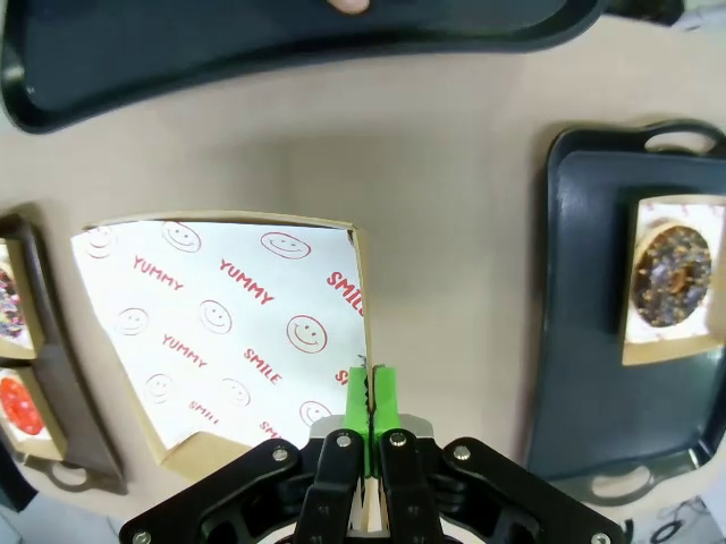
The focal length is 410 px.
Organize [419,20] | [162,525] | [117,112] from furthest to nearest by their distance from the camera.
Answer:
[117,112], [419,20], [162,525]

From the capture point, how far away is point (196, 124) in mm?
308

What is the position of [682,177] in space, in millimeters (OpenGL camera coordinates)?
(286, 94, -283)

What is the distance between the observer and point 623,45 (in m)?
0.258

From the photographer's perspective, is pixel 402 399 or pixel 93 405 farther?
pixel 93 405

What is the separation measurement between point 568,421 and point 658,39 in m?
0.380

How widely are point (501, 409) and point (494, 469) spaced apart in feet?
1.025

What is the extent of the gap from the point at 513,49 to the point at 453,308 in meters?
0.221

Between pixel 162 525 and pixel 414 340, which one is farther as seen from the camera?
pixel 414 340

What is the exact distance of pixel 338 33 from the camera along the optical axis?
0.277 meters

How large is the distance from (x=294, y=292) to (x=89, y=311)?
1.186ft

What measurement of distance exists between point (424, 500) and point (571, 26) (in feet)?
1.138

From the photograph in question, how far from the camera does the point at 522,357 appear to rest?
35.5 cm

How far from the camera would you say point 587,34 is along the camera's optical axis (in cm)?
25.9

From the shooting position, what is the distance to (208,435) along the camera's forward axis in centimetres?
18.2

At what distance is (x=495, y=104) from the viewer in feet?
0.944

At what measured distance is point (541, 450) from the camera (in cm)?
38.1

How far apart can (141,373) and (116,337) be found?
21 millimetres

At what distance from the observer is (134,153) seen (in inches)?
12.56

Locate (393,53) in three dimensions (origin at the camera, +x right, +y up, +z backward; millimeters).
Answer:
(22, 174, -280)

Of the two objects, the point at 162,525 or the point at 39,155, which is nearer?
the point at 162,525

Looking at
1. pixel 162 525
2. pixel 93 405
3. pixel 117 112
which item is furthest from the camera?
pixel 93 405

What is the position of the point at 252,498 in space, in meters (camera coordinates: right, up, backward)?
(-0.026, -0.050, -0.084)
